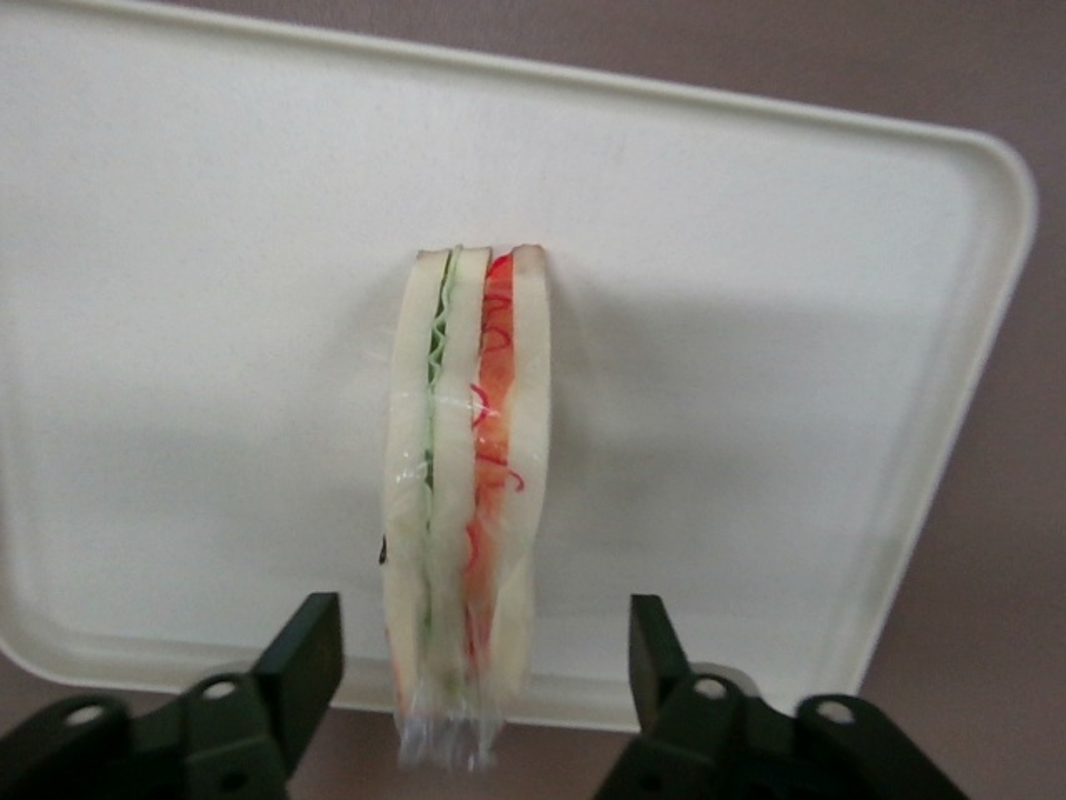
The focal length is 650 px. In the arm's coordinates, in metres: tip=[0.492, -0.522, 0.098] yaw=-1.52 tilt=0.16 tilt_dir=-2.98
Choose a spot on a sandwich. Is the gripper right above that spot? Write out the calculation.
Sandwich: at (463, 499)
Going straight down, the gripper lands at: (490, 601)
Error right in the image ≈ -0.008 m
Error up in the image ≈ 0.020 m
Image right, in the arm's axes = (cos(yaw), sin(yaw)) = (cos(-1.52), sin(-1.52)) = (0.051, -0.999)
Image up, in the arm's axes = (-sin(yaw), cos(yaw)) = (0.999, 0.051)
Move = error right * image right + error up * image up = -0.008 * (0.051, -0.999) + 0.020 * (0.999, 0.051) = (0.020, 0.009) m
New position = tip + move = (0.492, -0.522) + (0.020, 0.009) = (0.512, -0.513) m
Distance to move = sqrt(0.020^2 + 0.009^2) = 0.022 m
Lined up (within 0.02 m)? 0.022 >= 0.02, so no
